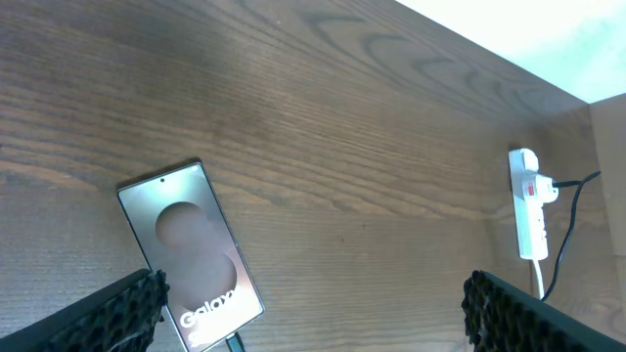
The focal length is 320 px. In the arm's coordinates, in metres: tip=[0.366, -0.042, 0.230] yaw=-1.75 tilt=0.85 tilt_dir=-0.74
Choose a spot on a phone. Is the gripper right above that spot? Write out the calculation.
Phone: at (170, 205)
Going straight down, the gripper lands at: (182, 262)
Error right in the image ≈ -0.016 m
Error up in the image ≈ 0.050 m
Image right, in the arm's axes = (cos(yaw), sin(yaw)) = (cos(-1.75), sin(-1.75)) = (-0.178, -0.984)
Image up, in the arm's axes = (-sin(yaw), cos(yaw)) = (0.984, -0.178)
Move = error right · image right + error up · image up = -0.016 · (-0.178, -0.984) + 0.050 · (0.984, -0.178) = (0.052, 0.007) m
Target = tip + move = (0.366, -0.042) + (0.052, 0.007) = (0.418, -0.035) m
Distance to move = √(0.052² + 0.007²) = 0.052 m
Lined up (within 0.02 m)? 0.052 ≥ 0.02, so no
